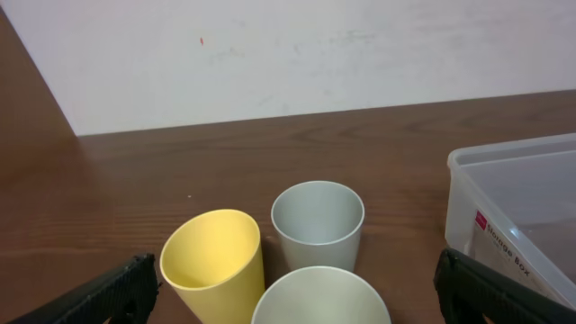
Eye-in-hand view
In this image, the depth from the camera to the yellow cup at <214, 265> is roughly 0.272 metres.
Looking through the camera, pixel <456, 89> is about 0.569 metres away.
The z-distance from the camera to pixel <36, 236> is 0.382 metres.
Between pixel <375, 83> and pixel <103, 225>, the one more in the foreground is pixel <103, 225>.
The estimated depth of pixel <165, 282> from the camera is 0.300 metres.
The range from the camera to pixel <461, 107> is 0.564 metres.
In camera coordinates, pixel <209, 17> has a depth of 0.513 metres.
